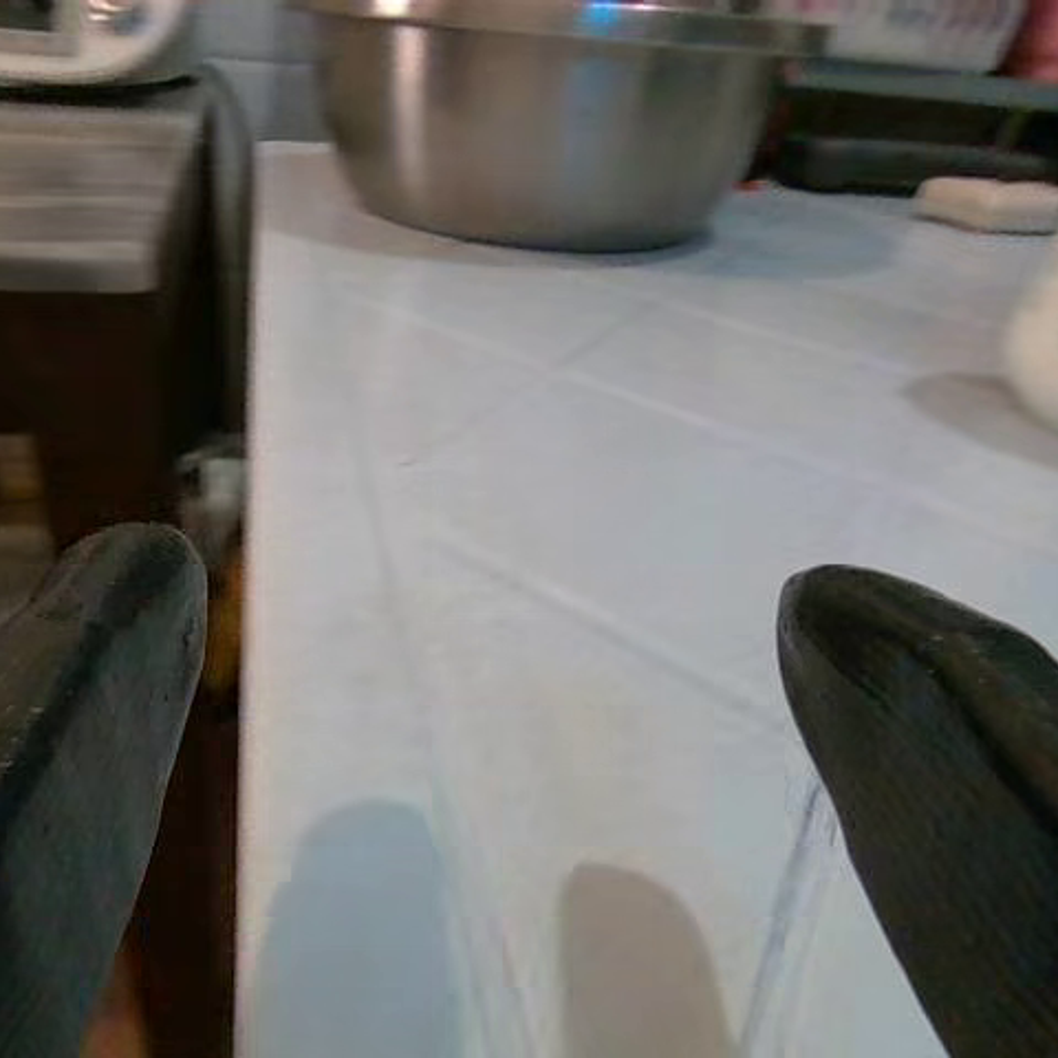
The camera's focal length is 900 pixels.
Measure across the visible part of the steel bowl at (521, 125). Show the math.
Physical size: about 20.8 cm
Endpoints: (329, 125), (761, 125)
Size in the image = 761 - 329 = 432 px
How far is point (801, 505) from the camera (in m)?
0.226
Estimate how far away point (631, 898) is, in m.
0.124
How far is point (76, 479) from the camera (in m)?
0.433
